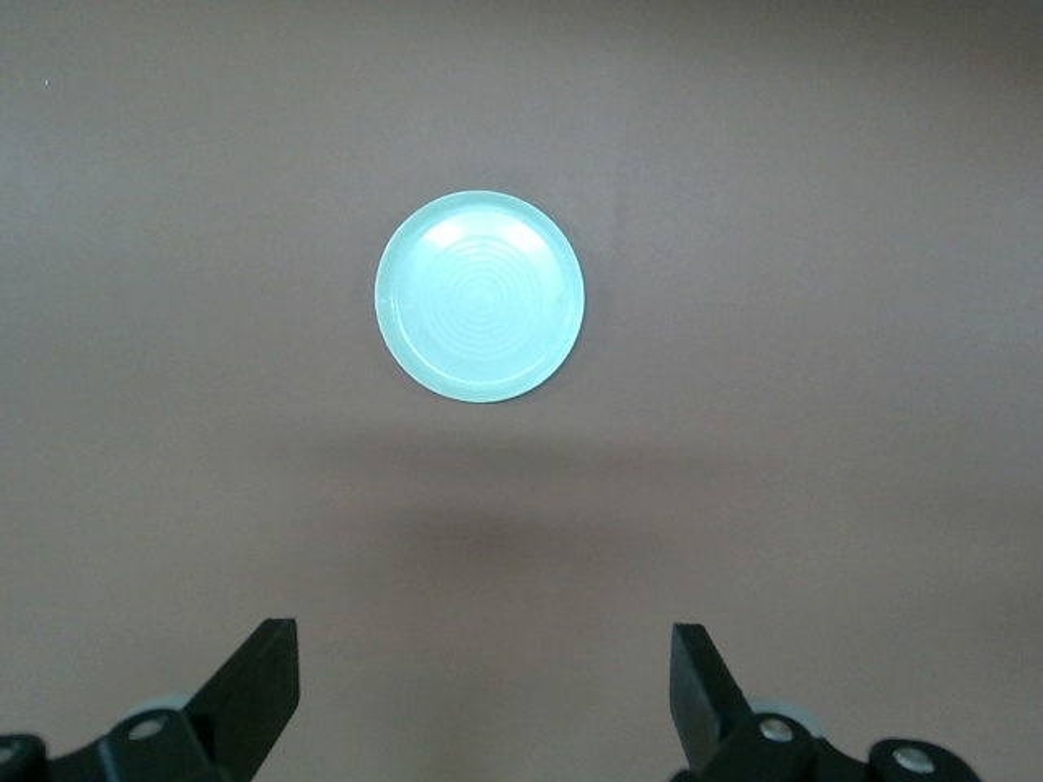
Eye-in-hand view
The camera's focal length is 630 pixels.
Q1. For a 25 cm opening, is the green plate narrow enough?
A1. Yes.

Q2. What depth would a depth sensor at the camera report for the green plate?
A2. 57.4 cm.

